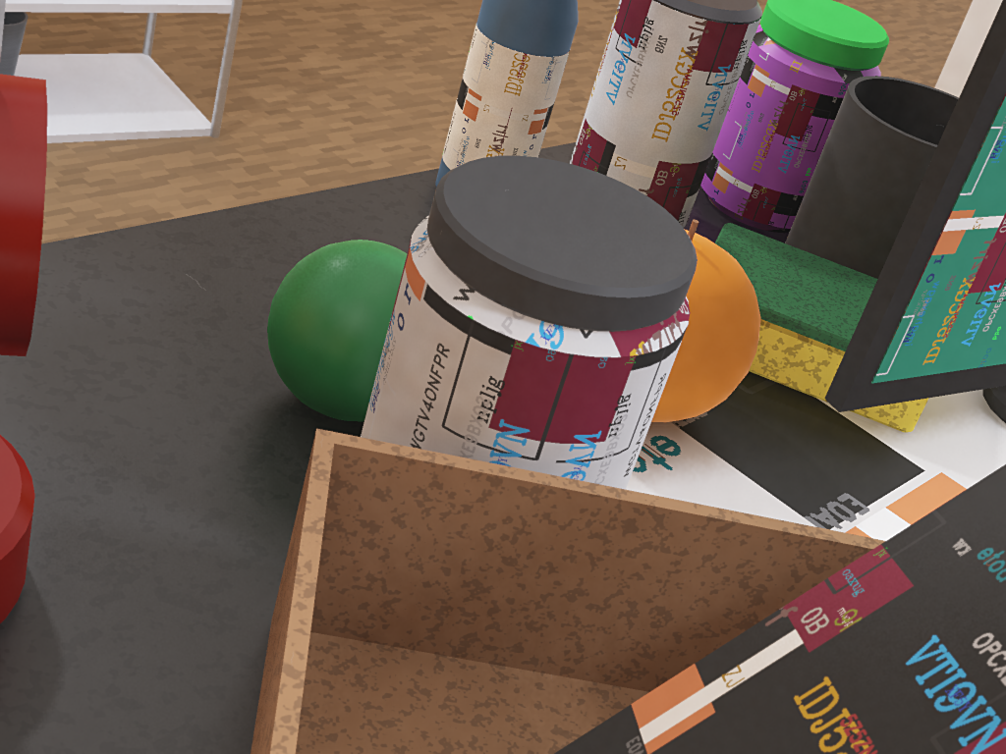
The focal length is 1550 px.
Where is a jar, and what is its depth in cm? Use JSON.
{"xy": [534, 321], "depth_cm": 43.9}
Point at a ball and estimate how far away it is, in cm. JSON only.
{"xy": [335, 324], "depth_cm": 53.6}
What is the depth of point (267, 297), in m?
0.64
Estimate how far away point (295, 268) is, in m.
0.56
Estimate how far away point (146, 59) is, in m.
2.21
